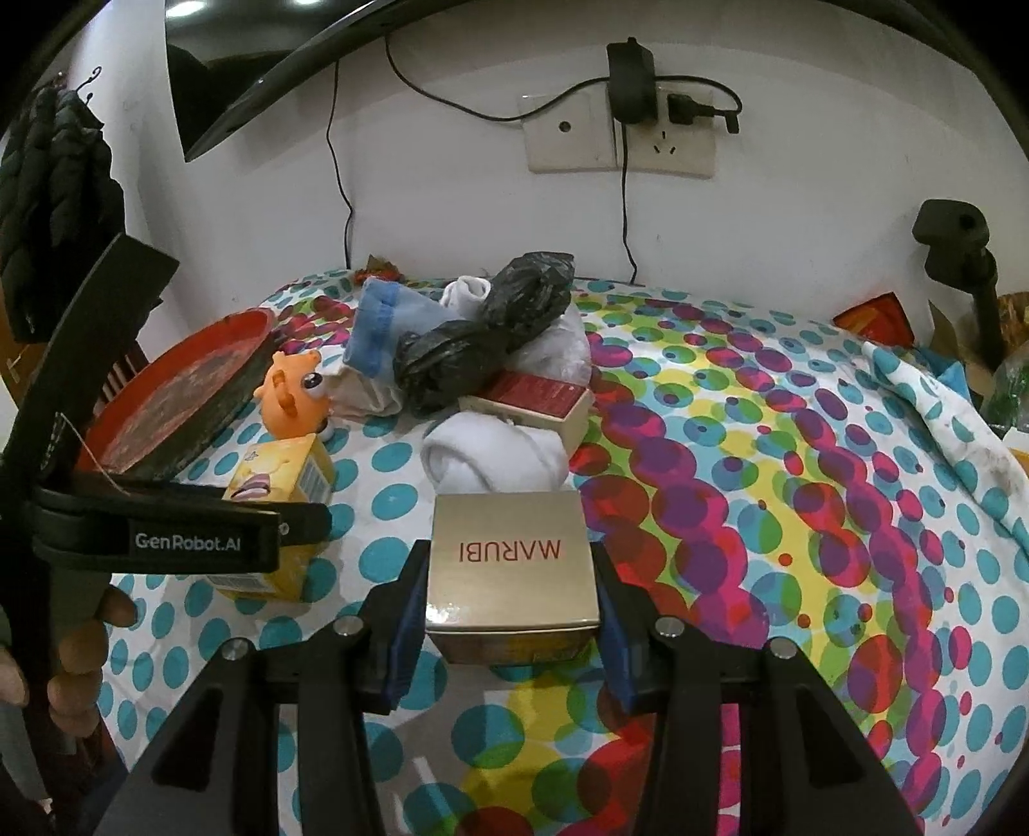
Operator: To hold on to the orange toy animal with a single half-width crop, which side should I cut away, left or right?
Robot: Right
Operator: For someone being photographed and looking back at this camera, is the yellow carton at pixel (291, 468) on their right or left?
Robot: Right
